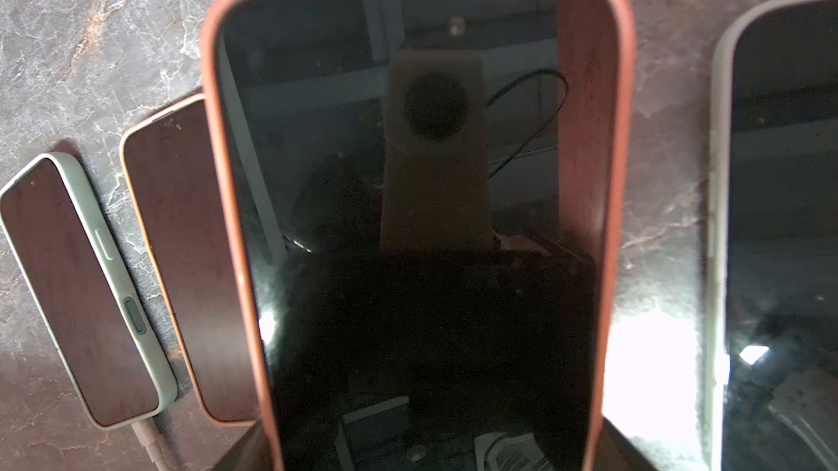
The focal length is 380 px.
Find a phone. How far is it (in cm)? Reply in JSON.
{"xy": [72, 266], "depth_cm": 21.9}
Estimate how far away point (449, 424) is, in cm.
8.6
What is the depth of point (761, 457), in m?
0.12
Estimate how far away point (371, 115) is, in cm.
7.1
